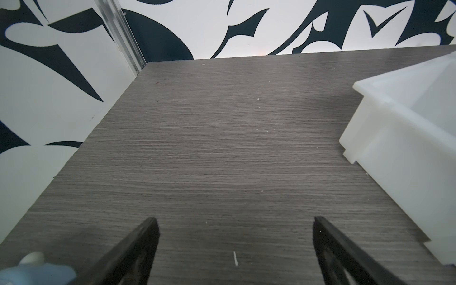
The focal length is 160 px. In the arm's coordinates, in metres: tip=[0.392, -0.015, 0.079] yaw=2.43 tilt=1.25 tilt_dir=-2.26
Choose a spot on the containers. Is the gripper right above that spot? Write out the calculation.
Containers: pixel (406, 138)
Going straight down, the gripper lands at: (238, 254)
Offset right in the image ≈ 0.143 m
Offset up in the image ≈ 0.058 m
Image right, in the arm's axes = (cos(yaw), sin(yaw)) = (cos(2.43), sin(2.43)) = (-0.757, 0.653)
Image up, in the arm's axes = (-sin(yaw), cos(yaw)) = (-0.653, -0.757)
Move = offset right * image right + offset up * image up = 0.143 * (-0.757, 0.653) + 0.058 * (-0.653, -0.757) = (-0.146, 0.049) m
New position = tip + move = (0.392, -0.015) + (-0.146, 0.049) = (0.246, 0.034) m
Length of the move = sqrt((-0.146)^2 + 0.049^2) = 0.154 m
Lined up (within 0.02 m)? 0.154 >= 0.02, so no
